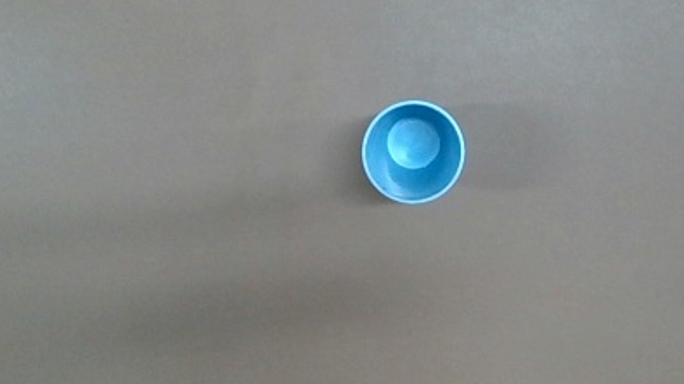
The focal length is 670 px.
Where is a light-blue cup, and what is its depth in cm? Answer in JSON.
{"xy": [414, 146], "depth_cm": 61.3}
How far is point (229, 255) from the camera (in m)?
0.638
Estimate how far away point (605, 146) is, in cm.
61.1
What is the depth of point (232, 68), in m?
0.610
